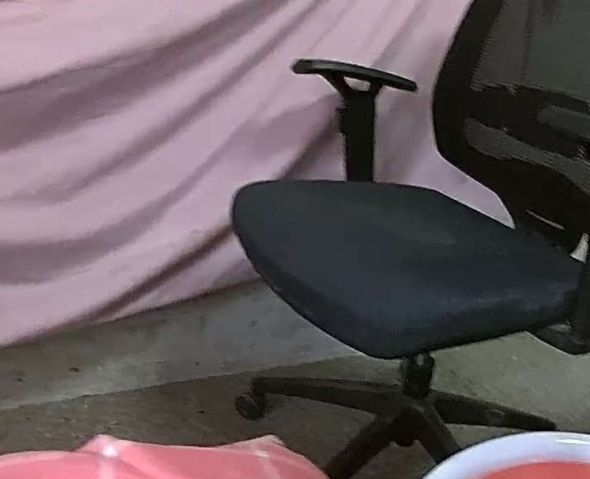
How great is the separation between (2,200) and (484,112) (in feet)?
2.812

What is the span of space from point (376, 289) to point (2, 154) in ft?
2.360

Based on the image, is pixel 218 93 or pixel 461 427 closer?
pixel 218 93

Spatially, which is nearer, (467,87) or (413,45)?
(467,87)

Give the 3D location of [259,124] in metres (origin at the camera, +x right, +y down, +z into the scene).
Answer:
(-0.071, -0.218, 0.952)

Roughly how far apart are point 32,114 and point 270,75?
0.434 m

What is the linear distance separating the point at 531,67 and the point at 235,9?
51.2 cm

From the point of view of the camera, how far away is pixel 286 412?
1034 millimetres

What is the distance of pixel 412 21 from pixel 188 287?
2.245 feet

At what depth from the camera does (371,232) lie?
2.089 ft

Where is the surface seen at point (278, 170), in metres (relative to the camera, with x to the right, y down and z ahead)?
(-0.032, -0.131, 0.961)

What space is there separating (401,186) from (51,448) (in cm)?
87.3

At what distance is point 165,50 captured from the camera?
847 mm

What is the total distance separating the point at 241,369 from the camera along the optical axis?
1182 millimetres

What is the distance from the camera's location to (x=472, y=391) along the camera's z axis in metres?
1.160

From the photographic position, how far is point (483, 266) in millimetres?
562

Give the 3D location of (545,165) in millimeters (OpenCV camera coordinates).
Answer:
(392, -137, 754)

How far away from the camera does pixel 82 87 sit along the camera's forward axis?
2.683ft

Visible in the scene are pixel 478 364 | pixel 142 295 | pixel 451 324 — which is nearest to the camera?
pixel 451 324

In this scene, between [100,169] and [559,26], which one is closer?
[559,26]

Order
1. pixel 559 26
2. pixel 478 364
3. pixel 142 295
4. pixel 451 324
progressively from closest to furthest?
pixel 451 324
pixel 559 26
pixel 142 295
pixel 478 364

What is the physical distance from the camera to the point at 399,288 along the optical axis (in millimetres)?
487

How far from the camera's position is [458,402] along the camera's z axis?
83.5 centimetres
